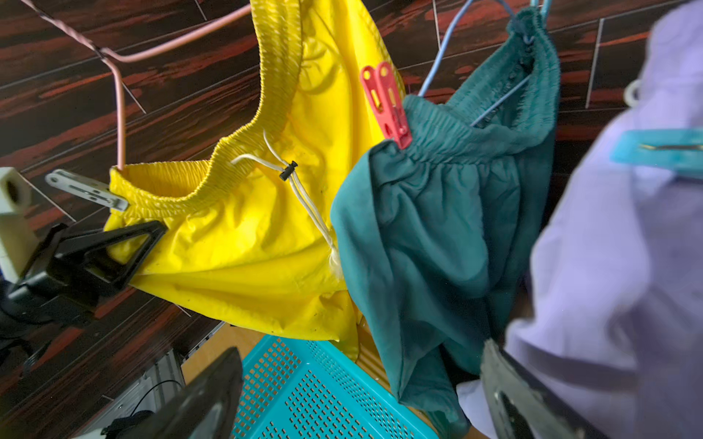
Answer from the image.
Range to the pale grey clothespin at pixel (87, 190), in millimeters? about 239 millimeters
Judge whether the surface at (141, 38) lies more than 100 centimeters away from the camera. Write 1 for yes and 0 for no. 0
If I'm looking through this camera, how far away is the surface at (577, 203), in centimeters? about 10.3 centimeters
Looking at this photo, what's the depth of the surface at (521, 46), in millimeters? about 302 millimeters
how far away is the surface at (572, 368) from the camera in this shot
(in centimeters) about 9.3 centimeters
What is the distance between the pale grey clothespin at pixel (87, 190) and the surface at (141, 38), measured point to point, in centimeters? about 47.9 centimeters
